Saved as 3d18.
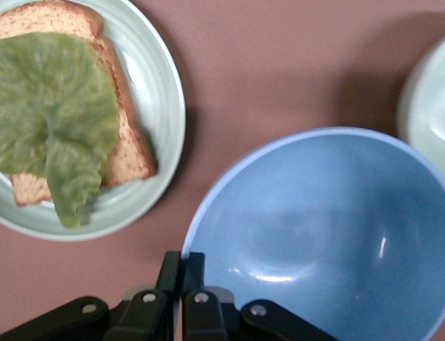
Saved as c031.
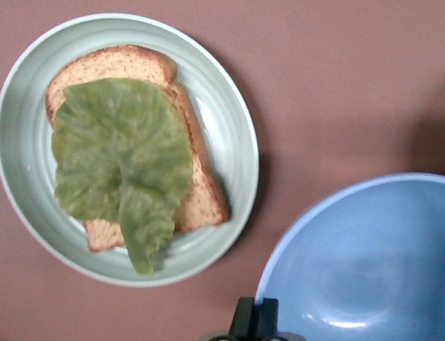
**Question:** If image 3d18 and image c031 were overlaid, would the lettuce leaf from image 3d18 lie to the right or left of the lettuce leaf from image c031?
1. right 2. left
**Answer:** 2

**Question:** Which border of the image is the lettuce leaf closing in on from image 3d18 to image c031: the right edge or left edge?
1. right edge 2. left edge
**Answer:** 1

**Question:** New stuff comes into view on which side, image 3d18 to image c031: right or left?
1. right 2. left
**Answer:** 2

